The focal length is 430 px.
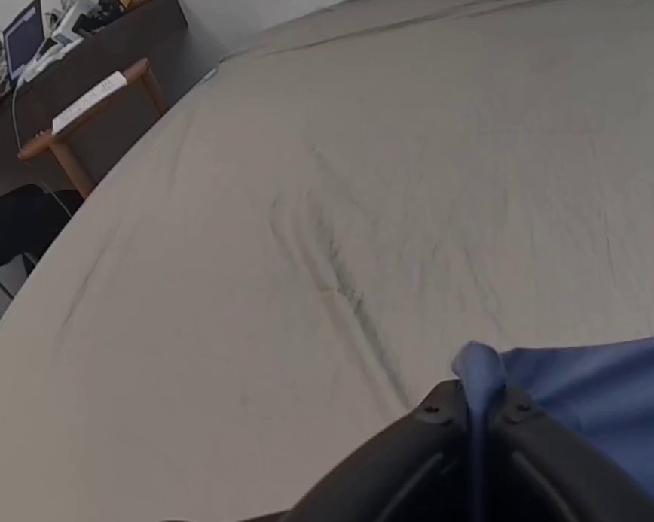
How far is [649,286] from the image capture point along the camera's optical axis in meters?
0.22

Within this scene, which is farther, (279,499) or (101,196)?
(101,196)

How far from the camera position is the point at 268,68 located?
0.88m

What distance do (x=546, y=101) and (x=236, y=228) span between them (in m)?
0.38

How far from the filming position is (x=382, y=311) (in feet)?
1.04

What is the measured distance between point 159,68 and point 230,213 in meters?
1.09

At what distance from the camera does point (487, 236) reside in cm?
31.9

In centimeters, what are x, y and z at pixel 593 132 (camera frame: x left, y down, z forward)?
(-25.5, -12.5, 34.3)

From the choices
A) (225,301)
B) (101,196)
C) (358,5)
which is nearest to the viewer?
(225,301)

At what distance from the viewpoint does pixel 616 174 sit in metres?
0.30

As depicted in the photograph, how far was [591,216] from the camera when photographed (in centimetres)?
28.2

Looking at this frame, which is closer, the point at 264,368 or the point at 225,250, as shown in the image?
the point at 264,368

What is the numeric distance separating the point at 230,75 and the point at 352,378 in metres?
0.89

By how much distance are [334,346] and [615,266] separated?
211mm

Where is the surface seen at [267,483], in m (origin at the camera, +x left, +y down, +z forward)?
(0.048, 0.145, 0.265)

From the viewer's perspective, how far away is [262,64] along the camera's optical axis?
0.92 m

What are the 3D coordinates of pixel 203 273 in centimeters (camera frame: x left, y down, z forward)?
(12.9, 1.5, 44.6)

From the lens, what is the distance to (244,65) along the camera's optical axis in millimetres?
973

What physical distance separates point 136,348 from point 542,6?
2.704 ft

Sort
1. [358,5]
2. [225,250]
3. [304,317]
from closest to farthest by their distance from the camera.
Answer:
1. [304,317]
2. [225,250]
3. [358,5]

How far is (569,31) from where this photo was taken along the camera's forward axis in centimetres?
50.8

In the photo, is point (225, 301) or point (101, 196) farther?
point (101, 196)

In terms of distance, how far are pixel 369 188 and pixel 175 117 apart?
0.64m
